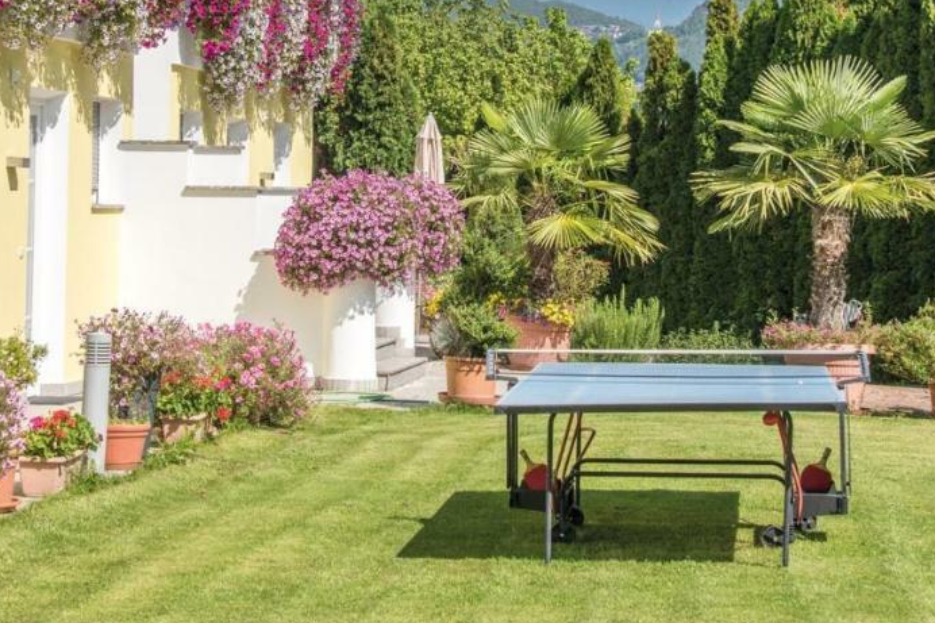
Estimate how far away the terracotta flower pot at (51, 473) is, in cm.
1133.6
